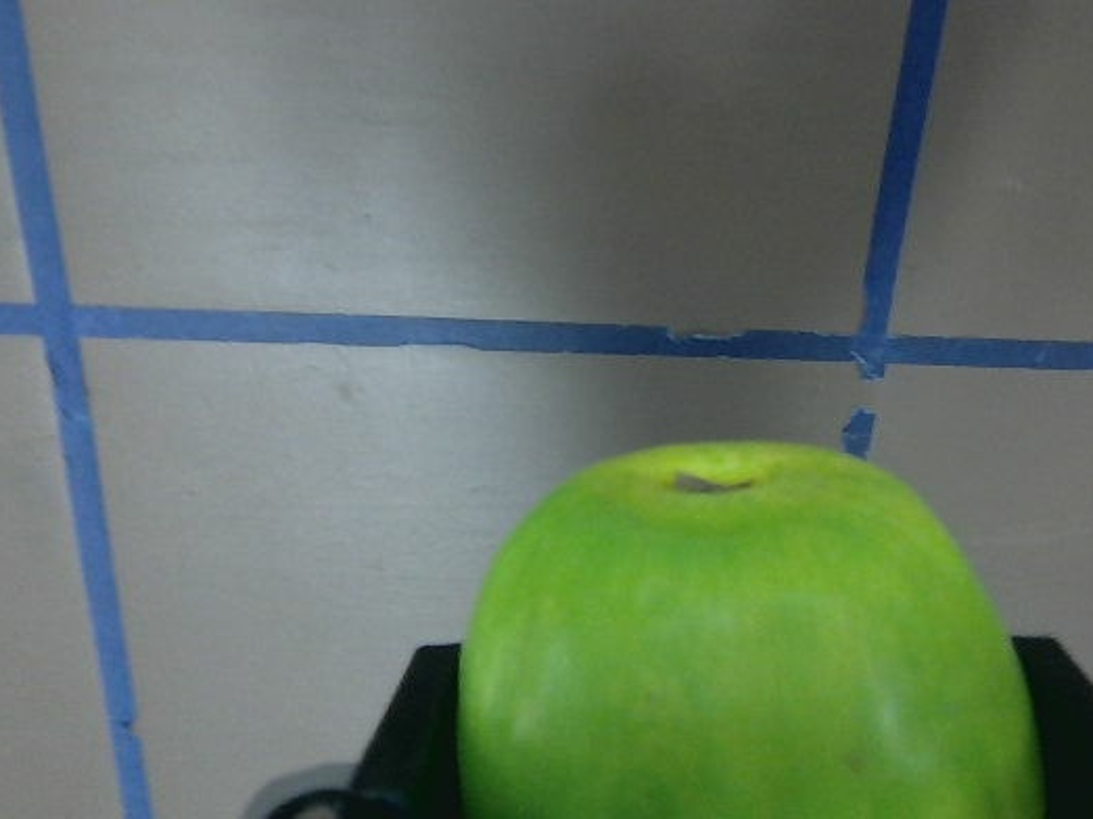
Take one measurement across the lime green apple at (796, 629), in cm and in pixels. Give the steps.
Actual size ≈ 8.3 cm
Endpoints: (469, 629), (1004, 629)
Size in pixels = 1004 - 469 = 535 px
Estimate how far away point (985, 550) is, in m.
0.336
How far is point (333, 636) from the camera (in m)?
0.331
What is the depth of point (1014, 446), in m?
0.320
